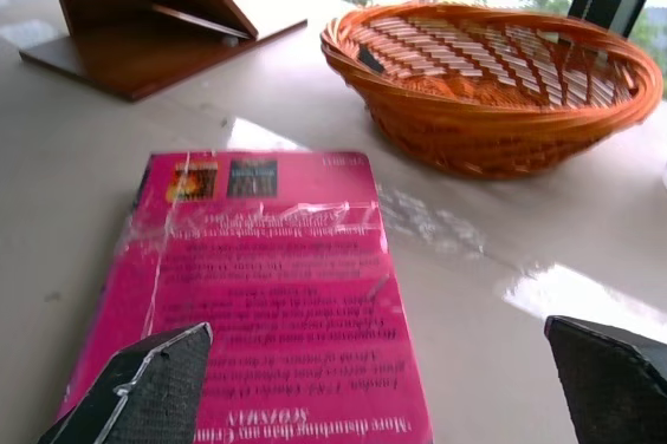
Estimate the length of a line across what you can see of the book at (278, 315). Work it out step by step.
Real size ≈ 13.0 cm
Edge pixels: (92, 327), (402, 308)
Size in the image = √((402 - 92)² + (327 - 308)²) = 311 px
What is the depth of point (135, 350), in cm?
8.2
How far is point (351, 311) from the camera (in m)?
0.200
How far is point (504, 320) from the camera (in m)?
0.247
